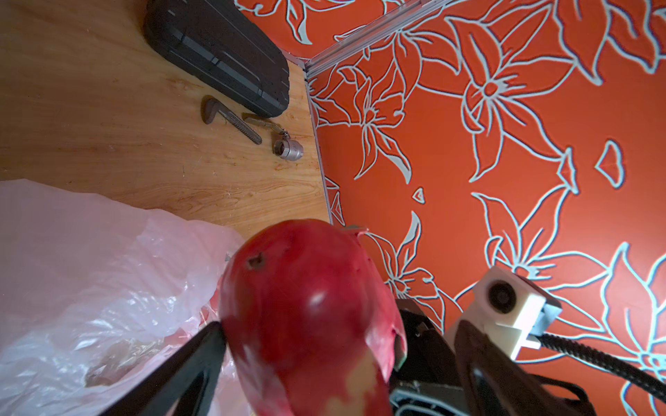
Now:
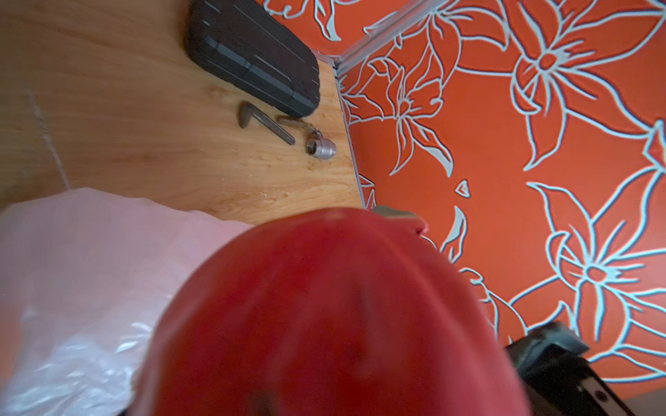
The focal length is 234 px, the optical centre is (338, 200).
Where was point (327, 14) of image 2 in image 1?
[299, 17]
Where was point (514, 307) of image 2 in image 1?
[458, 302]
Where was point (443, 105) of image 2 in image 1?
[404, 118]
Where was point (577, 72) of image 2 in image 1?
[512, 101]
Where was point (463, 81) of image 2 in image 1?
[423, 97]
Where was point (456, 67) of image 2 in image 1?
[417, 84]
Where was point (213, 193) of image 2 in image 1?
[172, 190]
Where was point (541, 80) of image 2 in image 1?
[485, 104]
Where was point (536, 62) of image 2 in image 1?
[482, 89]
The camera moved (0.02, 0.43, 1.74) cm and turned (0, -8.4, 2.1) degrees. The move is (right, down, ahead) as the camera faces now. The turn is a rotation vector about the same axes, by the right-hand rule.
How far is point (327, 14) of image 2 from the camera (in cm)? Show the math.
In image 1: (299, 17)
Lens distortion: small, but non-square pixels can throw off triangulation
Estimated depth ≈ 55.1 cm
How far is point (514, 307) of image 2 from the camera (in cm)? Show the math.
In image 1: (458, 302)
Lens distortion: small
Without the rotation = (458, 302) rotated by (0, 8.4, -2.1) degrees = (509, 306)
Shift in x = 509 - 514 = -5 px, too small to triangulate
Estimated depth ≈ 55.3 cm
